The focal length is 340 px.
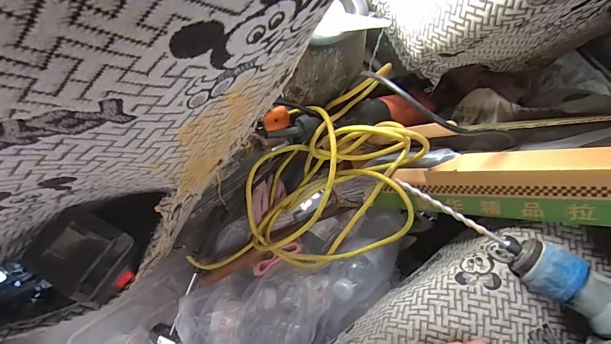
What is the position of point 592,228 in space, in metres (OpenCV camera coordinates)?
(0.333, 0.065, 0.393)

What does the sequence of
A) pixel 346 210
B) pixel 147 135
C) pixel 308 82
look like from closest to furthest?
1. pixel 147 135
2. pixel 308 82
3. pixel 346 210

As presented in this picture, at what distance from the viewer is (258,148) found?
1.861 feet

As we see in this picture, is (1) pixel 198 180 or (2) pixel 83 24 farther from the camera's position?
(1) pixel 198 180

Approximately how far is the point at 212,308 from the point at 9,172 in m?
0.446

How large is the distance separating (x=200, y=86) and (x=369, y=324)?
0.365 meters

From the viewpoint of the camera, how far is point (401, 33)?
46.5cm

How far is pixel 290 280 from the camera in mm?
539

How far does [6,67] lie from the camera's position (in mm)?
93

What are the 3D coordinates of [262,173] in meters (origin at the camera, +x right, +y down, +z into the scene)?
(-0.074, 0.002, 0.583)

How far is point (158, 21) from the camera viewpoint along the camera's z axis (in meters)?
0.095

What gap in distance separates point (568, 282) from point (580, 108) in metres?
0.320

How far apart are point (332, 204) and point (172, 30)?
518 millimetres

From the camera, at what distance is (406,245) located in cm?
67.6

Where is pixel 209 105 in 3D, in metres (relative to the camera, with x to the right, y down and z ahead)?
(-0.051, -0.035, 0.179)

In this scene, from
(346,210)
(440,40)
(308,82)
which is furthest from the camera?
(346,210)

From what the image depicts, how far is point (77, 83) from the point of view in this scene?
0.111m

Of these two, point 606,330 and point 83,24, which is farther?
point 606,330

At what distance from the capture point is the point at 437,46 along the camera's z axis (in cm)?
41.4

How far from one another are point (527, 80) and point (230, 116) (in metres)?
0.630

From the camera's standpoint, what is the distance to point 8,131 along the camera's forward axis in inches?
4.94

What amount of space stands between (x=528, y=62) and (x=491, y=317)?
1.212 ft

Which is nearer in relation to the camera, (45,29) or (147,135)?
(45,29)
